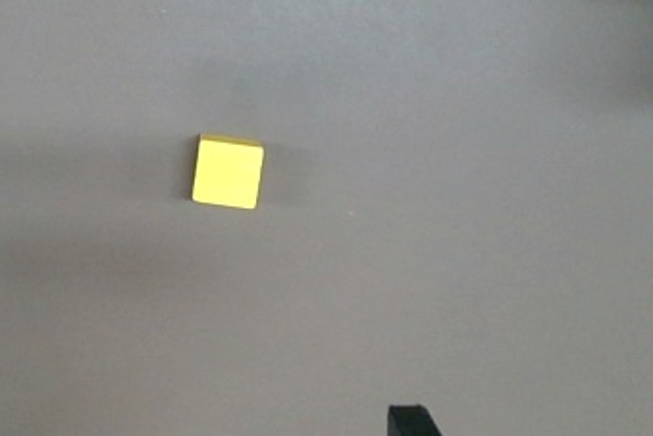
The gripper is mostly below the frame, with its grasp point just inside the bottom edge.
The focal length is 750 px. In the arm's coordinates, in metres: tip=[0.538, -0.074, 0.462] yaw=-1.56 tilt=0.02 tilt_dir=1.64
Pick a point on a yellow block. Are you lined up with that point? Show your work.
Yellow block: pixel (228, 161)
Spot straight below the gripper: (210, 163)
Gap right in the picture ~ 0.014 m
Gap up in the picture ~ 0.002 m
Picture right, in the arm's axes = (cos(yaw), sin(yaw)) = (cos(-1.56), sin(-1.56)) = (0.011, -1.000)
Picture up, in the arm's axes = (-sin(yaw), cos(yaw)) = (1.000, 0.011)
Move = gap right * picture right + gap up * picture up = 0.014 * (0.011, -1.000) + 0.002 * (1.000, 0.011) = (0.002, -0.014) m
New position = tip + move = (0.538, -0.074) + (0.002, -0.014) = (0.540, -0.088) m
Length of the move = sqrt(0.002**2 + (-0.014)**2) = 0.014 m
Lined up (within 0.02 m)? 0.014 < 0.02, so yes
